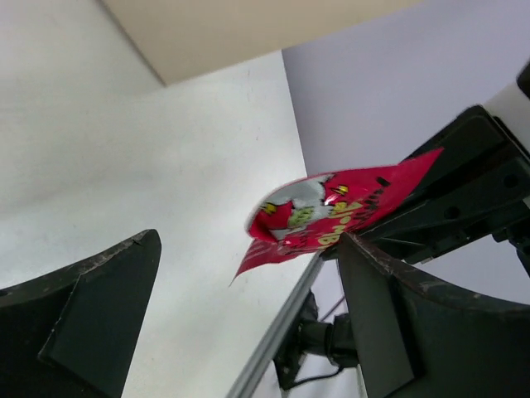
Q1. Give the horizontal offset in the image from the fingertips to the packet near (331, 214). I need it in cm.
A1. right 4.1 cm

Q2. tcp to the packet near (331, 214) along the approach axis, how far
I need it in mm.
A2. 15 mm

